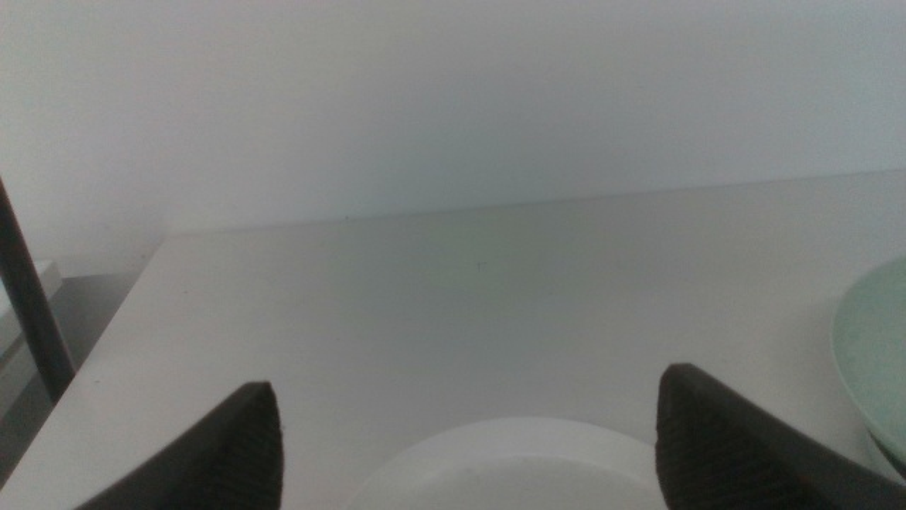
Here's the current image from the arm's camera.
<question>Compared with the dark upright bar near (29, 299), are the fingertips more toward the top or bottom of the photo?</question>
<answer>Bottom</answer>
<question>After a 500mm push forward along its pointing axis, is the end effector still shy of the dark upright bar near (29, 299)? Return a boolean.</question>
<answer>False</answer>
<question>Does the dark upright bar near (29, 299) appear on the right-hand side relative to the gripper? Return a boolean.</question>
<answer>False</answer>
